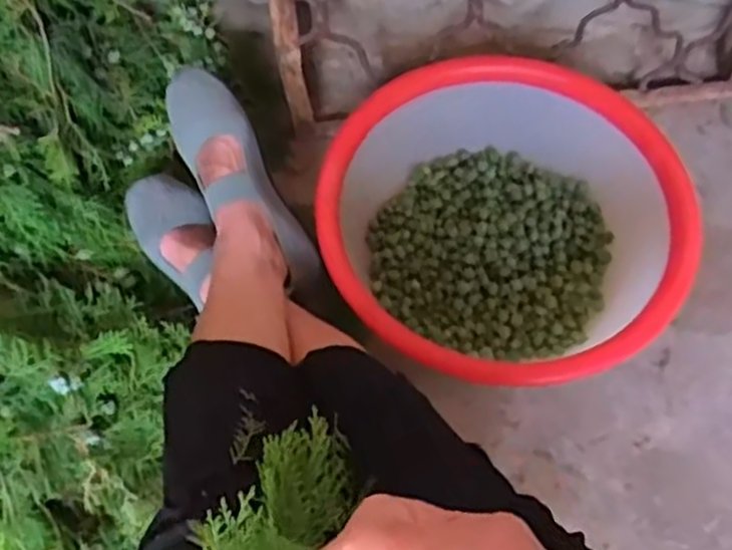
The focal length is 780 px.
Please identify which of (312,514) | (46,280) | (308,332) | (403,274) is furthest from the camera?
(403,274)

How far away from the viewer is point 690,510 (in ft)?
2.427

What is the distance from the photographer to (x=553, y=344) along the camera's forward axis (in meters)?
0.793

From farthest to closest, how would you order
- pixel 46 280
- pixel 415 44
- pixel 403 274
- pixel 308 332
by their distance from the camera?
pixel 415 44, pixel 403 274, pixel 46 280, pixel 308 332

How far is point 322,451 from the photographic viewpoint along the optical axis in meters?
0.412

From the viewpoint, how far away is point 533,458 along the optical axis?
75.8 cm

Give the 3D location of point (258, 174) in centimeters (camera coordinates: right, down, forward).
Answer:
(-10.2, -9.5, 73.4)

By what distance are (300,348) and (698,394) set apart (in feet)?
1.403

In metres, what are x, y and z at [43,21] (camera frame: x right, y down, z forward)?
(-0.304, -0.239, 0.733)

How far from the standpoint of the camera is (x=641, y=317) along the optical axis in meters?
0.709

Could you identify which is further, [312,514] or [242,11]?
[242,11]

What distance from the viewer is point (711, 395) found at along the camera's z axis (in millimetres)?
798

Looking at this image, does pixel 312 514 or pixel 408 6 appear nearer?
pixel 312 514

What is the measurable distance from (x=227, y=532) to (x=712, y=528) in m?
0.532

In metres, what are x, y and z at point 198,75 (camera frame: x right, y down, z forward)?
(-0.157, -0.186, 0.726)

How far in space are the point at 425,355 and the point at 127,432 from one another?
10.98 inches

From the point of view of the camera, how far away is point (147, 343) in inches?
29.14

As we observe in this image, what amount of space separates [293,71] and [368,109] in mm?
109

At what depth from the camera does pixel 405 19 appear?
35.41 inches

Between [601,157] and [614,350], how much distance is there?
0.810 feet

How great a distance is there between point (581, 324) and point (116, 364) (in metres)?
0.461

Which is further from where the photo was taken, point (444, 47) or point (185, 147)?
point (444, 47)

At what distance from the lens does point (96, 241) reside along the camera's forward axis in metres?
0.786
